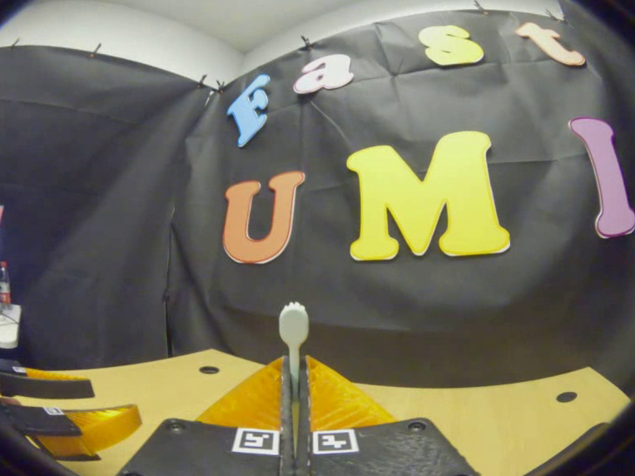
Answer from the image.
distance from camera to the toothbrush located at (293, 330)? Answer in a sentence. The camera sees the toothbrush located at (293, 330) at a depth of 12.8 centimeters.
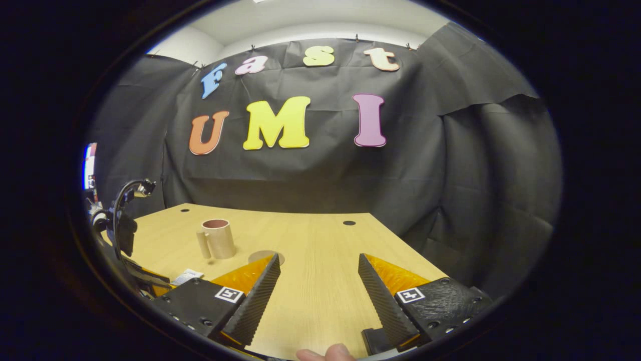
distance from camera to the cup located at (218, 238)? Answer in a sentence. The camera sees the cup located at (218, 238) at a depth of 33.9 centimeters.
